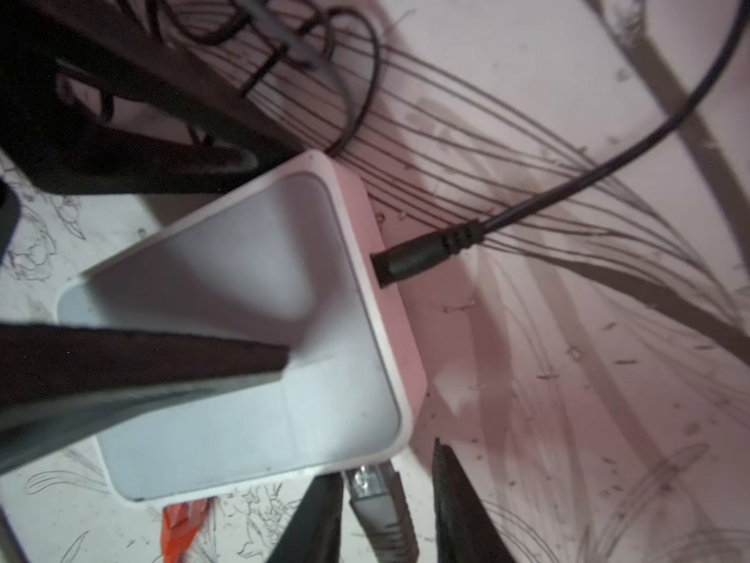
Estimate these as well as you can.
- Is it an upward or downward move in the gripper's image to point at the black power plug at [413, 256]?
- up
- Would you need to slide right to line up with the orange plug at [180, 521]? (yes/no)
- no
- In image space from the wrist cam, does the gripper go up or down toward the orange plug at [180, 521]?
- down
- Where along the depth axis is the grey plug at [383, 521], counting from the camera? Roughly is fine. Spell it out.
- nine centimetres
